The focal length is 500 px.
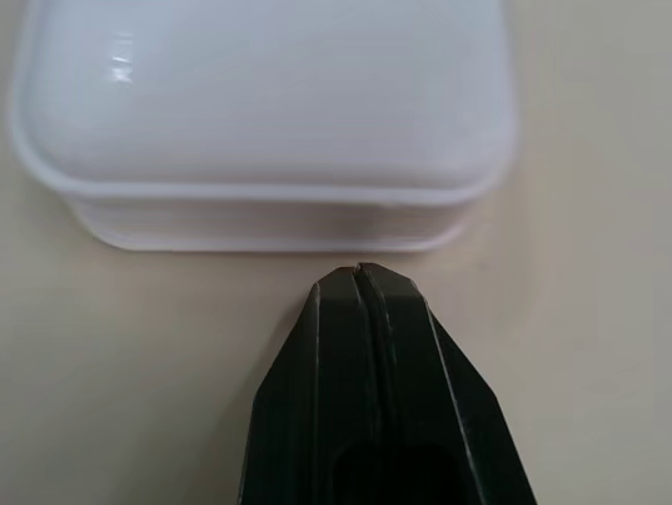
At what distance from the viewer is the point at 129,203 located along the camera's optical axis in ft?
0.265

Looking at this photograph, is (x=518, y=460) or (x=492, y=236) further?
(x=492, y=236)

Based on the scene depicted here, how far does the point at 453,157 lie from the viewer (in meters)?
0.083

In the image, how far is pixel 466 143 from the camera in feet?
0.277

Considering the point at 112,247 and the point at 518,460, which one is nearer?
the point at 518,460

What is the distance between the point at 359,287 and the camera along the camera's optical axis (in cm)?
7.7

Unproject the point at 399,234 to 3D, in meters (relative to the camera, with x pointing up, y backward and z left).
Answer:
(0.003, -0.094, -0.012)

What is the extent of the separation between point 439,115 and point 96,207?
6.1cm

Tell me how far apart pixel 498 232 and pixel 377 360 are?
0.058m

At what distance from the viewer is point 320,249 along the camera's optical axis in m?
0.096

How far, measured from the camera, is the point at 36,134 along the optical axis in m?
0.079

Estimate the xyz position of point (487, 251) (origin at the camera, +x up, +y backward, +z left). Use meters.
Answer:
(0.000, -0.108, -0.033)

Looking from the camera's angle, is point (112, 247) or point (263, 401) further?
point (112, 247)

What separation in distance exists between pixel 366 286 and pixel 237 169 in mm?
28

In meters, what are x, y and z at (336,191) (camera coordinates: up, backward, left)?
(0.010, -0.081, 0.000)

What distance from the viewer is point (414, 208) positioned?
86 millimetres

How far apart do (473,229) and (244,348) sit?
5.5 cm

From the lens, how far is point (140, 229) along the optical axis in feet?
0.300

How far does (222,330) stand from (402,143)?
48mm

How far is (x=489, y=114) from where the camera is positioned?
87mm

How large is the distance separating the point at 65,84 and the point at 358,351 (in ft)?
0.212
